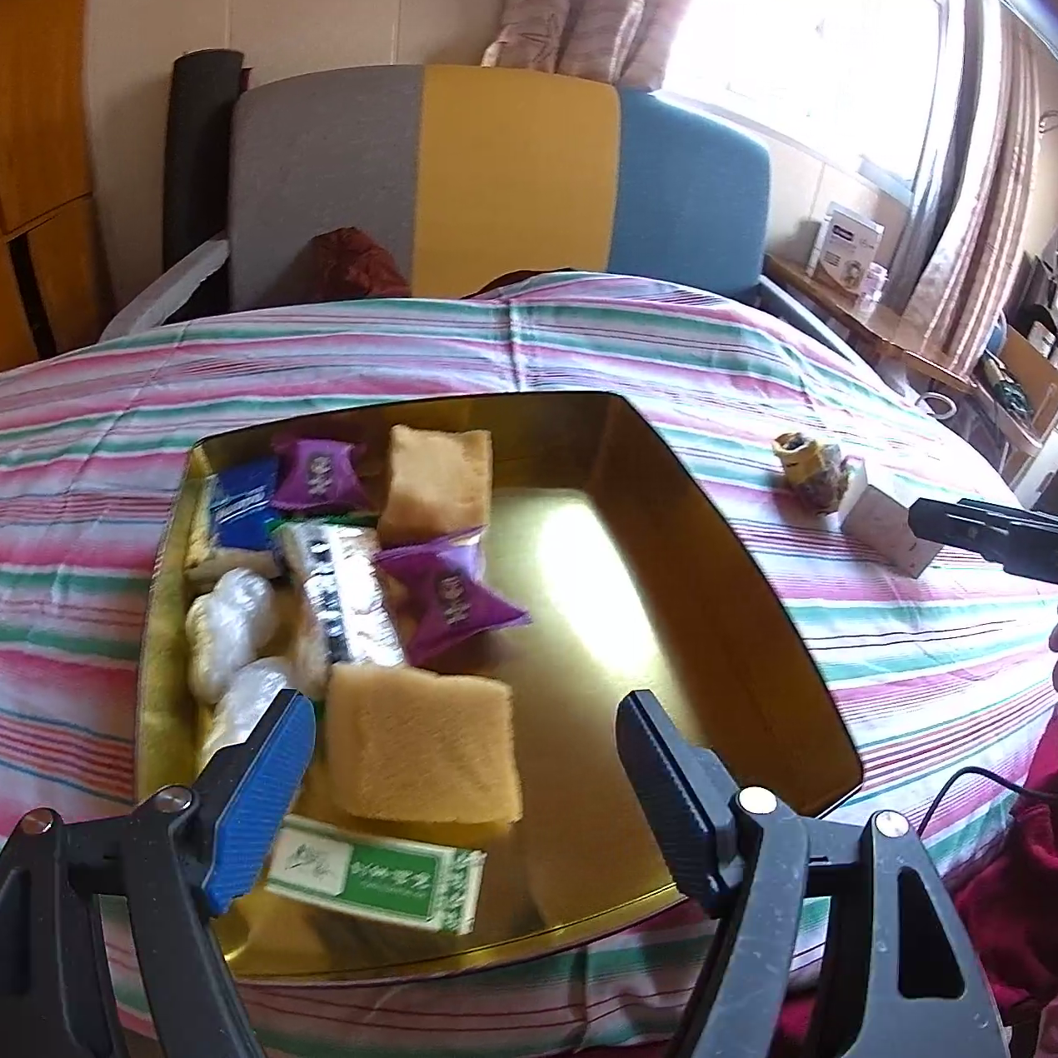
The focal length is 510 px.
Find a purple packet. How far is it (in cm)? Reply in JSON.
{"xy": [451, 605], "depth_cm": 21.9}
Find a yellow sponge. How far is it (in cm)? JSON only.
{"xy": [418, 744], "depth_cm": 16.8}
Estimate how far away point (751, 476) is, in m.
0.369
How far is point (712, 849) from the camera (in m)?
0.065
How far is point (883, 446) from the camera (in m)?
0.454
